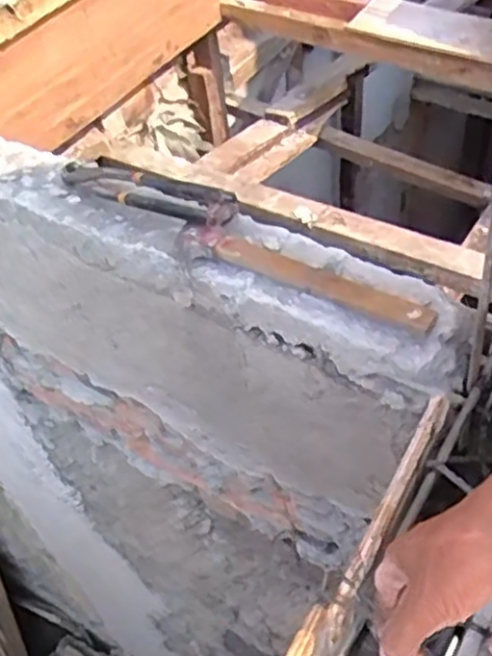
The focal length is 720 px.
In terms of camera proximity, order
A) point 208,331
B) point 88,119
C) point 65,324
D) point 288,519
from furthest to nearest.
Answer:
point 88,119 > point 288,519 > point 65,324 > point 208,331

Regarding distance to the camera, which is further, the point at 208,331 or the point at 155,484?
the point at 155,484

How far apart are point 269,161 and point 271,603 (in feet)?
3.676

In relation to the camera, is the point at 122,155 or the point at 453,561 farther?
the point at 122,155

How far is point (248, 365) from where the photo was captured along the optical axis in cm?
78.0

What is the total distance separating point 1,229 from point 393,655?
0.674m

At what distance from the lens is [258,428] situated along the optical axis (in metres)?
0.857

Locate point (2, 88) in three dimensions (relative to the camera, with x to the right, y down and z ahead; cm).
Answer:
(-42.9, -42.3, 130.5)

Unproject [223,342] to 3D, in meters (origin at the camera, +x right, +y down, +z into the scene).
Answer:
(-0.023, 0.016, 0.778)

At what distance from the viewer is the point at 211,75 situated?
79.84 inches

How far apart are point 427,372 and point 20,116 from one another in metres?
1.030

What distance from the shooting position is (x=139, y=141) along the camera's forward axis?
1975 millimetres

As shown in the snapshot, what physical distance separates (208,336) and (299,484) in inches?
9.36

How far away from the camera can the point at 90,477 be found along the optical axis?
1.495 m

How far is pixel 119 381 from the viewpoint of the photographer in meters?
0.983

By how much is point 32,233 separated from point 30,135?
2.173 ft

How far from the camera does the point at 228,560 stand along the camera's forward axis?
4.540 ft

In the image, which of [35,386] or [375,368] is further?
[35,386]

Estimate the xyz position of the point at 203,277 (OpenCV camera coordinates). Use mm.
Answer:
(-42, -51, 727)

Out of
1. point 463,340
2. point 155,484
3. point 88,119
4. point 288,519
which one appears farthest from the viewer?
point 88,119

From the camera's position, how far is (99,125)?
1840 millimetres

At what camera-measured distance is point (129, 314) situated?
2.784 feet

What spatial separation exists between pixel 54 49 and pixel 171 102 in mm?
702
